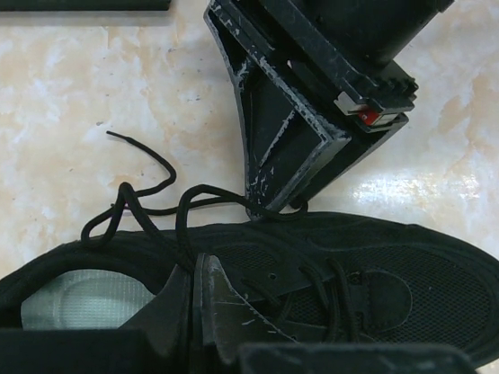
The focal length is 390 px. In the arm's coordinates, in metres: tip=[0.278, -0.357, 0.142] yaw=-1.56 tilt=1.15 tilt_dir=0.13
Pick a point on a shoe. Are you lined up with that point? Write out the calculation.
Shoe: at (348, 278)
Where the gripper would land, going straight down: (243, 291)
Error right in the picture ≈ 0.060 m
Error up in the picture ≈ -0.001 m
Picture right, in the arm's axes = (cos(yaw), sin(yaw)) = (cos(-1.56), sin(-1.56)) = (0.011, -1.000)
Picture up, in the arm's axes = (-sin(yaw), cos(yaw)) = (1.000, 0.011)
Move = error right × picture right + error up × picture up = 0.060 × (0.011, -1.000) + (-0.001) × (1.000, 0.011) = (0.000, -0.060) m
Target = tip + move = (0.278, -0.357) + (0.000, -0.060) = (0.278, -0.417) m
Length of the move = √(0.000² + (-0.060)²) = 0.060 m
Lined up (within 0.02 m)? 0.060 ≥ 0.02, so no
